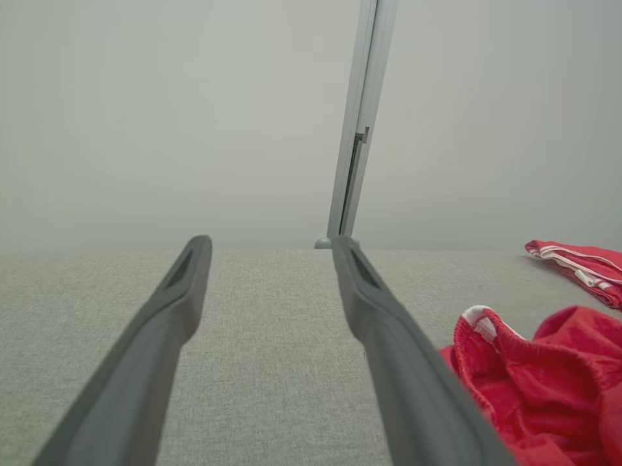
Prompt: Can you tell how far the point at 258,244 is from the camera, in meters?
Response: 0.738 m

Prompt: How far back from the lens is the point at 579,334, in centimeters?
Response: 22.9 cm

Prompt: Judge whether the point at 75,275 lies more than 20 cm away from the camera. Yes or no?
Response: yes

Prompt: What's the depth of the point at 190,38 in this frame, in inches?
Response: 20.9 in

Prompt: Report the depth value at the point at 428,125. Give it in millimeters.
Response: 689 mm

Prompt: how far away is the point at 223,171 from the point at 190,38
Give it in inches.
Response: 9.8 in

